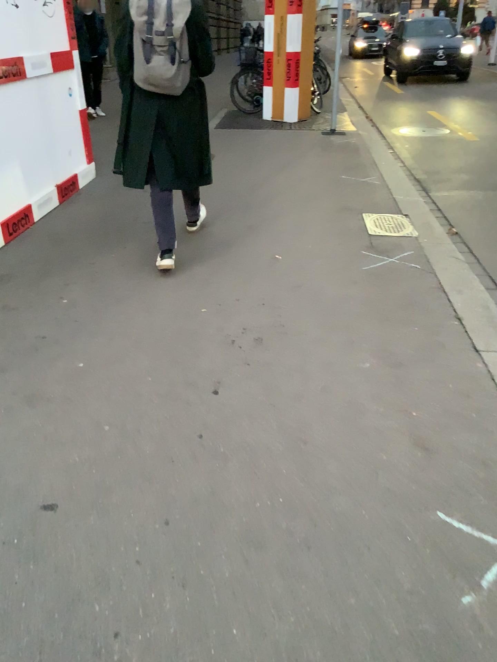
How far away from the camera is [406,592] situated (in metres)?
1.49

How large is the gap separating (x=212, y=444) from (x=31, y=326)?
136cm

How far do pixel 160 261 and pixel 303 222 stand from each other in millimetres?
1484

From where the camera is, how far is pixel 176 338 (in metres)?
2.71

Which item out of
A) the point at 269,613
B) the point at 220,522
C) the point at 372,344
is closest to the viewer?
the point at 269,613

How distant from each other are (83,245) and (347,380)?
7.62 ft

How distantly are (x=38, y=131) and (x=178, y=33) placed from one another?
185 centimetres

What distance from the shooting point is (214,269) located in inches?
138

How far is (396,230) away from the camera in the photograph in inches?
165

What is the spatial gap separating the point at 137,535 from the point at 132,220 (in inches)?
124

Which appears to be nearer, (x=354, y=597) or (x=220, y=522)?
(x=354, y=597)

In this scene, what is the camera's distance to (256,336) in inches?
108

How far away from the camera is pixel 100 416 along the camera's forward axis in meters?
2.15

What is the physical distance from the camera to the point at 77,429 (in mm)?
2082

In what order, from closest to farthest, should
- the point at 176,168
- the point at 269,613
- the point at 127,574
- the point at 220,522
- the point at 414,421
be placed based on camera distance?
1. the point at 269,613
2. the point at 127,574
3. the point at 220,522
4. the point at 414,421
5. the point at 176,168

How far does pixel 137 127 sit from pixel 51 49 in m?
1.99

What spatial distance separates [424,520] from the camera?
171 centimetres

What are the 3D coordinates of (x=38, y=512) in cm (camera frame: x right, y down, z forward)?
(-65, 59, 172)

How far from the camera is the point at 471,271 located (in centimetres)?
362

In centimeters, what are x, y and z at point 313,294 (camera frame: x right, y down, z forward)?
(38, -17, 317)

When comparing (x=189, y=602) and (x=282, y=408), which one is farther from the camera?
(x=282, y=408)

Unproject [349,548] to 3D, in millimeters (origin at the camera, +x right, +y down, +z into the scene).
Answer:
(300, 660, 1613)

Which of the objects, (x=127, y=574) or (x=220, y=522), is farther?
(x=220, y=522)
